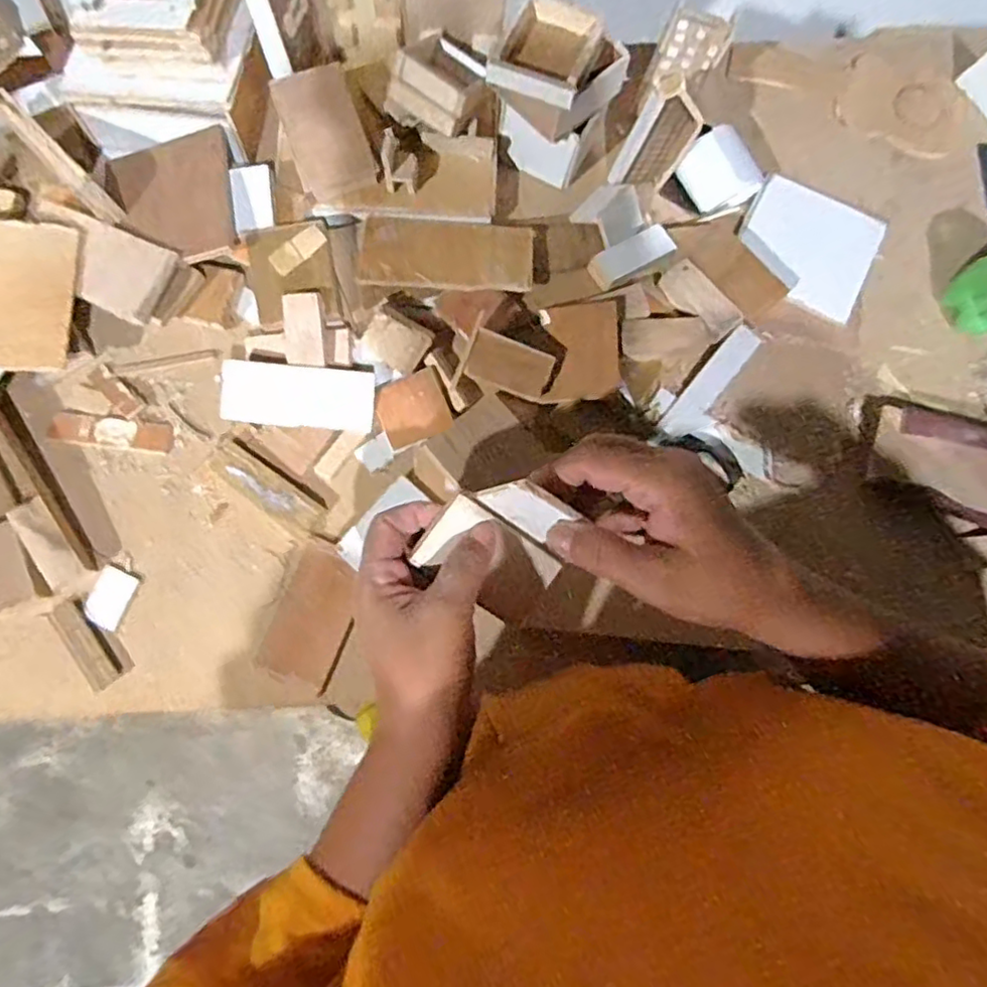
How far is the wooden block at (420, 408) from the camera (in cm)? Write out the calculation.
Edge pixels: (377, 424), (448, 395)
Actual size ≈ 5.8 cm
Size in pixels = √((448 − 377)² + (424 − 395)²) = 77 px
Focal length ≈ 650 px
Distance = focal length × actual size ÷ size in pixels = 650 × 5.8 ÷ 77 = 49.0 cm
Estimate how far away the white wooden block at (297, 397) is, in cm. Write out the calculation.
Edge pixels: (220, 390), (375, 403)
Actual size ≈ 11.7 cm
Size in pixels = √((375 − 220)² + (403 − 390)²) = 156 px
Distance = focal length × actual size ÷ size in pixels = 650 × 11.7 ÷ 156 = 48.7 cm
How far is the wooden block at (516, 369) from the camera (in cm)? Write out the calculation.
Edge pixels: (468, 351), (550, 383)
Actual size ≈ 6.4 cm
Size in pixels = √((550 − 468)² + (383 − 351)²) = 88 px
Distance = focal length × actual size ÷ size in pixels = 650 × 6.4 ÷ 88 = 47.3 cm
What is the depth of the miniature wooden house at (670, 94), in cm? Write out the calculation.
Edge pixels: (705, 14), (639, 190)
Actual size ≈ 14.3 cm
Size in pixels = √((705 − 639)² + (190 − 14)²) = 188 px
Distance = focal length × actual size ÷ size in pixels = 650 × 14.3 ÷ 188 = 49.4 cm
